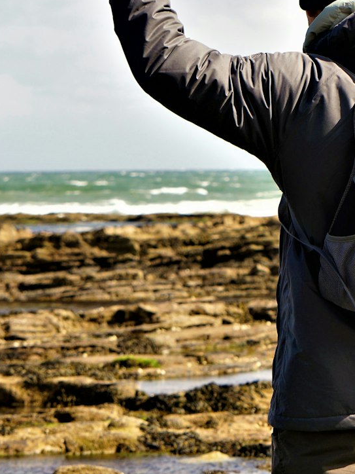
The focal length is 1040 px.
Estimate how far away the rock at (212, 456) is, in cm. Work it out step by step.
Endpoints: (197, 458), (231, 458)
Actual size ≈ 29.9 cm
Size in pixels = 231 − 197 = 34 px
Distance = focal length × actual size / size in pixels = 1040 × 29.9 / 34 = 914.6 cm
